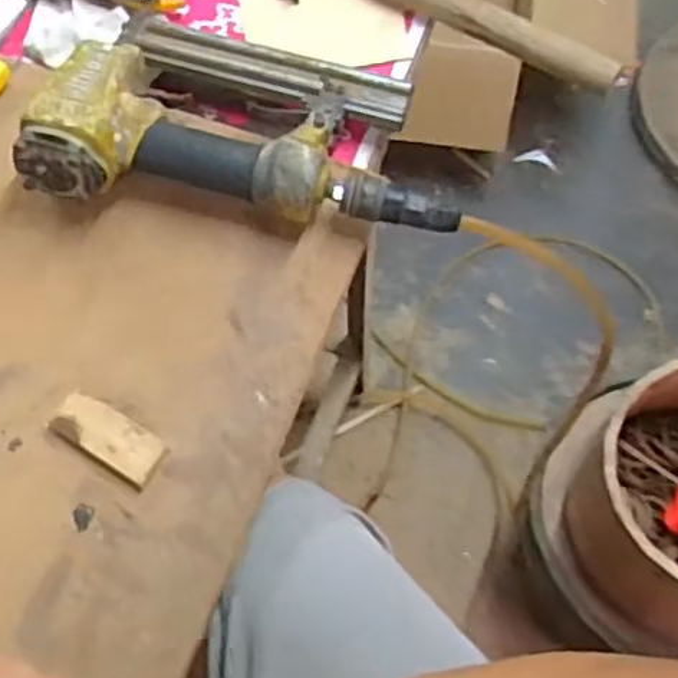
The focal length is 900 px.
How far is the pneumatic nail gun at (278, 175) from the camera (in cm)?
60.0
